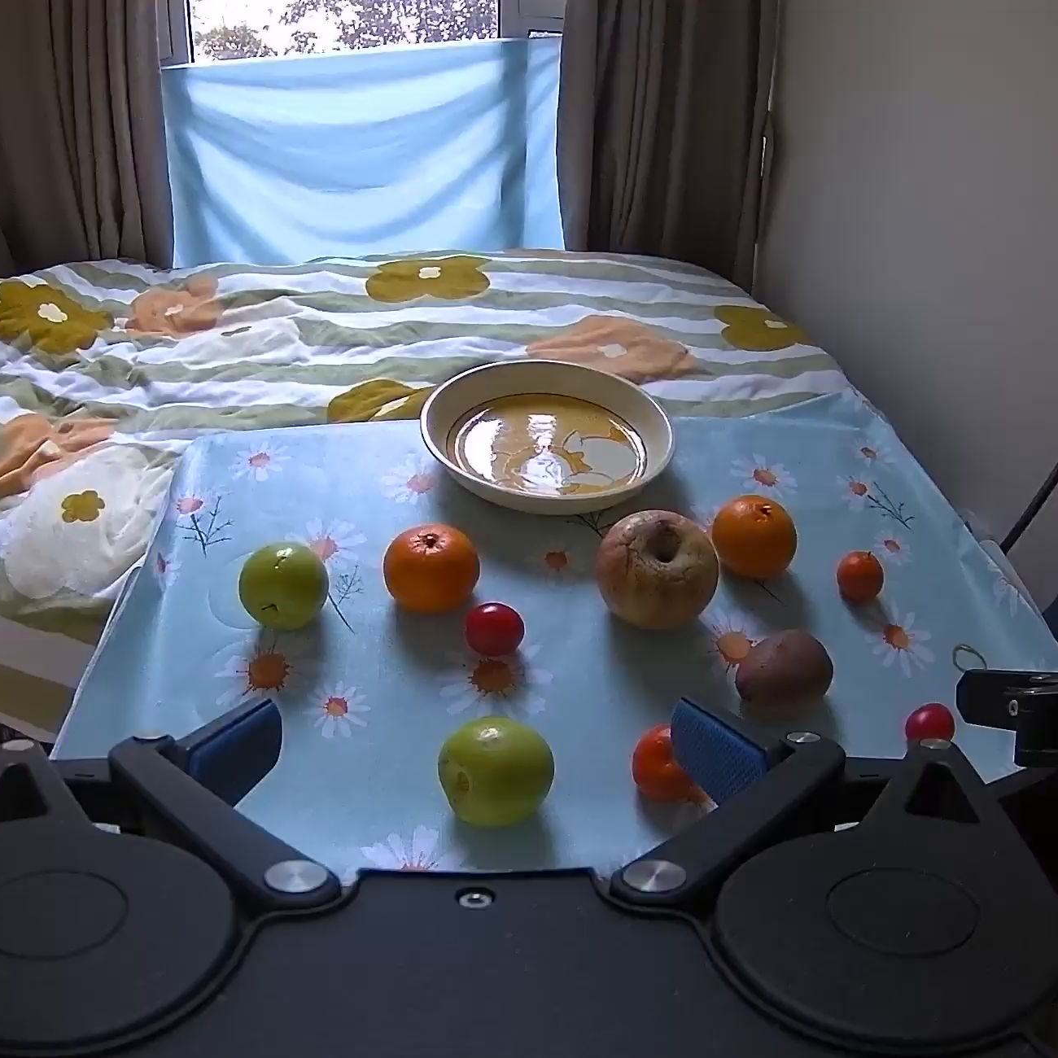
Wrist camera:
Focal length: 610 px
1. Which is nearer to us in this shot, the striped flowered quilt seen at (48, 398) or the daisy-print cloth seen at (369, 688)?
the daisy-print cloth
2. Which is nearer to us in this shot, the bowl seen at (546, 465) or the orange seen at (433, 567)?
the orange
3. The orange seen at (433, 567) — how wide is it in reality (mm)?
57 mm
